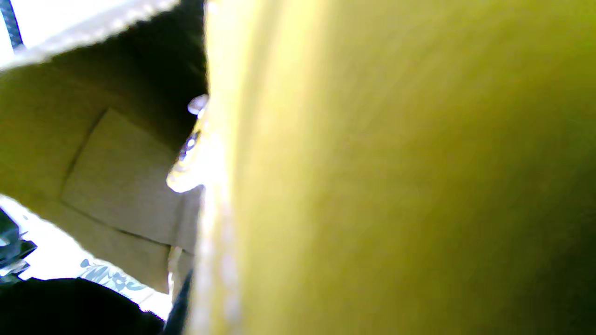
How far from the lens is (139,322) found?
151mm
